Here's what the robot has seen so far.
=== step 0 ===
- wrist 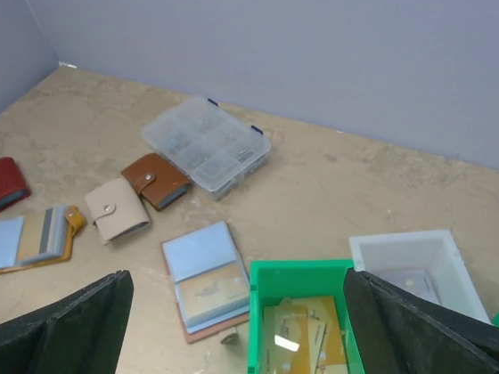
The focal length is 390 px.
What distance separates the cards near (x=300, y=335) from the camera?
approximately 18.2 inches
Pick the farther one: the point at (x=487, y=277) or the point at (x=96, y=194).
the point at (x=96, y=194)
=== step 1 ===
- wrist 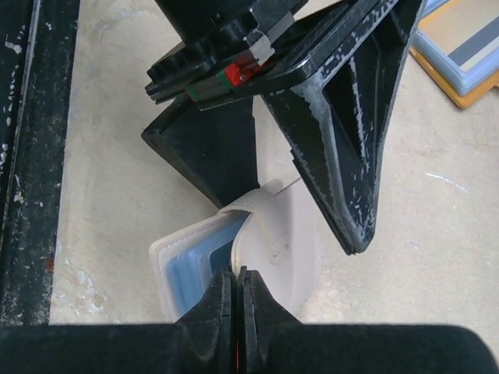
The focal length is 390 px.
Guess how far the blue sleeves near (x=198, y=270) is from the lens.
approximately 6.3 inches
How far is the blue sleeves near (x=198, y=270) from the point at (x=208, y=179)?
approximately 2.3 inches
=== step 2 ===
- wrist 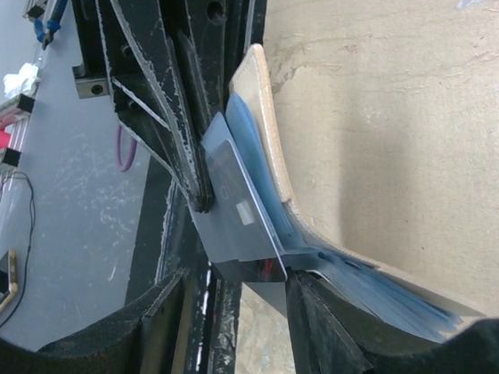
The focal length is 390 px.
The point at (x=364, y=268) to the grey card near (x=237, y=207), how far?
approximately 2.0 inches
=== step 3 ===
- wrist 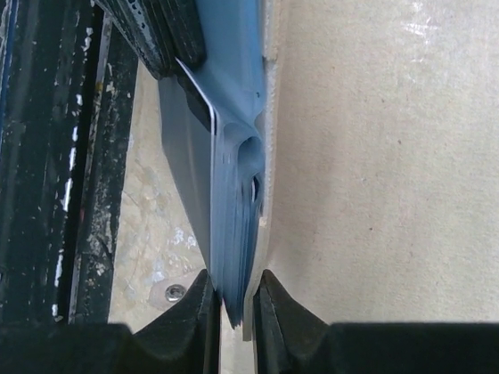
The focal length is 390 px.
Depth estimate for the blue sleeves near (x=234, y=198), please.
approximately 3.9 inches
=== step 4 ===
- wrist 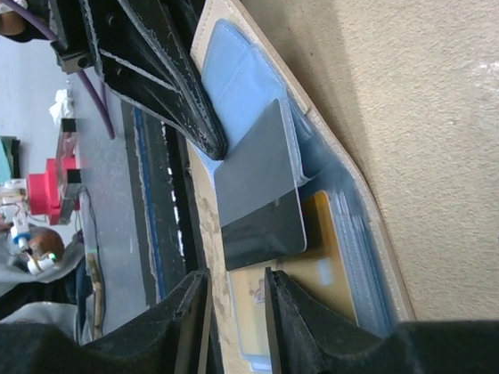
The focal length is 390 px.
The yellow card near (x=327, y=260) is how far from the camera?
approximately 5.6 inches
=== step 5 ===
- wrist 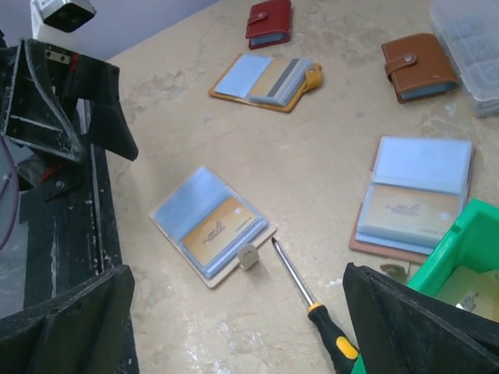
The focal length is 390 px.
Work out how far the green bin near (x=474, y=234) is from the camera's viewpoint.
approximately 13.1 inches
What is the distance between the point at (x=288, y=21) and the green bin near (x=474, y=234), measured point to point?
approximately 19.2 inches
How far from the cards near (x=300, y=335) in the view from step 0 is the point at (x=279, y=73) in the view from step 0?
approximately 17.2 inches
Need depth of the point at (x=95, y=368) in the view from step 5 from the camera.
approximately 4.3 inches
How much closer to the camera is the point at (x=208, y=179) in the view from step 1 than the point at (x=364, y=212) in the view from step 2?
2.6 inches
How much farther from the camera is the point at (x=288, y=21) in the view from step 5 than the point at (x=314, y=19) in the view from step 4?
20.7 inches
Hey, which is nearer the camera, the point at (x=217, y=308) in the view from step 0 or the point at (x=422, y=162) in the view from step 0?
the point at (x=217, y=308) in the view from step 0
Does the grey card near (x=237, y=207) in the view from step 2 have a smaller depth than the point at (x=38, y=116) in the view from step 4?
yes
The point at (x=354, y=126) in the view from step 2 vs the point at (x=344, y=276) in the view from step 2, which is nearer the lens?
the point at (x=344, y=276) in the view from step 2
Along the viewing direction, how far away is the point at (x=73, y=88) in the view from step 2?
approximately 24.8 inches
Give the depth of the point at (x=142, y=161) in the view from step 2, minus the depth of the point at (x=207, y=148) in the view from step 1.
9.4 inches
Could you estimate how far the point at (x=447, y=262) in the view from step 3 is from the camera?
approximately 6.4 inches
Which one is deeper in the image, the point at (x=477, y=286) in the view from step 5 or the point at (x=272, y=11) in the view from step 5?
the point at (x=272, y=11) in the view from step 5
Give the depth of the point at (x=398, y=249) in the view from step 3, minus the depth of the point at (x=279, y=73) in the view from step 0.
-20.1 inches
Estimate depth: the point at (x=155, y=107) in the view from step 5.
approximately 26.6 inches
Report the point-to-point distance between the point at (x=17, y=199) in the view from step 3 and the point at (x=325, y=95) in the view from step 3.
approximately 7.7 inches
